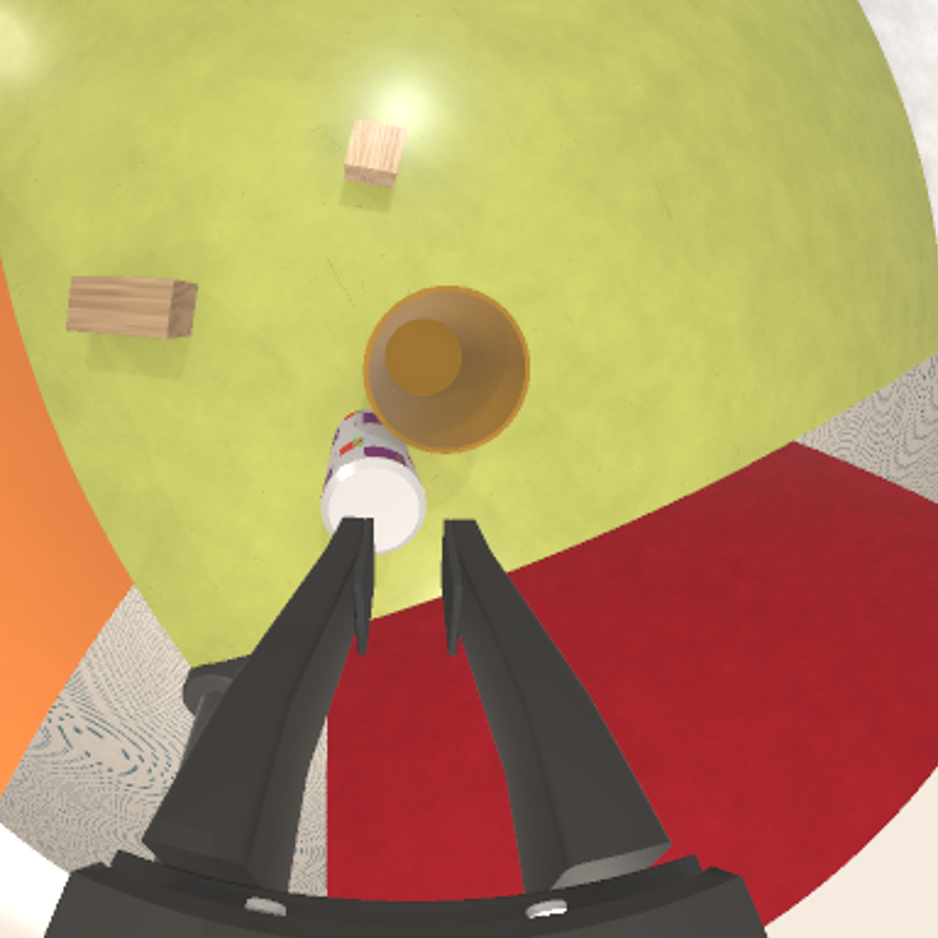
How far is the cube at pixel x=374, y=152 from the fingertips, broken down into sideways, up-down and forward-back?
[A] left 2.3 cm, up 18.6 cm and forward 17.7 cm
[B] right 2.3 cm, down 18.6 cm and forward 17.7 cm
[C] left 2.3 cm, down 18.6 cm and forward 17.7 cm
[D] right 2.3 cm, up 18.6 cm and forward 17.7 cm
[A]
Is the block at pixel x=130, y=306 or the can nearer my end effector?
[A] the block
[B] the can
[B]
Which one are the fingertips closer to: pixel x=169, y=50 or the cup?
[A] pixel x=169, y=50
[B] the cup
[B]
Measured only along the gripper's pointing direction, how far away from the fingertips is pixel x=404, y=392?
[A] 61.3 cm
[B] 20.4 cm
[C] 35.3 cm
[B]
Is pixel x=277, y=453 to the gripper's left or to its right?
[A] left
[B] right
[A]
Sideways adjustment for pixel x=404, y=392?
left 0.4 cm
